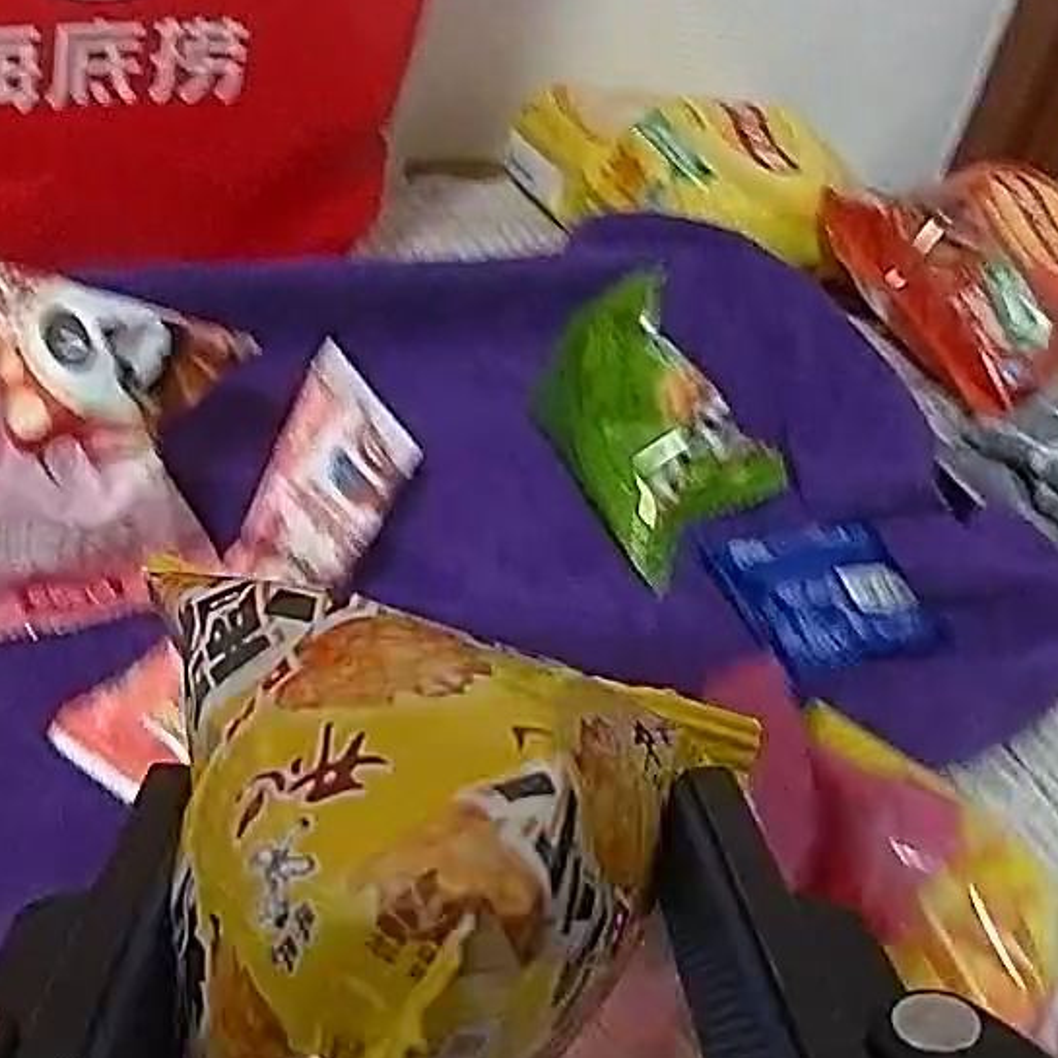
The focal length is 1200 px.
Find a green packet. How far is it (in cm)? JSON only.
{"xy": [655, 428], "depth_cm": 33.4}
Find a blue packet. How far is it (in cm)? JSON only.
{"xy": [820, 602], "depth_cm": 31.9}
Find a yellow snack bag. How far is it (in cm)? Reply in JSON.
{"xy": [412, 893], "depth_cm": 7.5}
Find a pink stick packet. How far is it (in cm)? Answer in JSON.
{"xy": [334, 476], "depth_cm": 28.6}
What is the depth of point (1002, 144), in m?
0.689
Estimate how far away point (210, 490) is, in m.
0.322
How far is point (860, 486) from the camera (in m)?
0.359
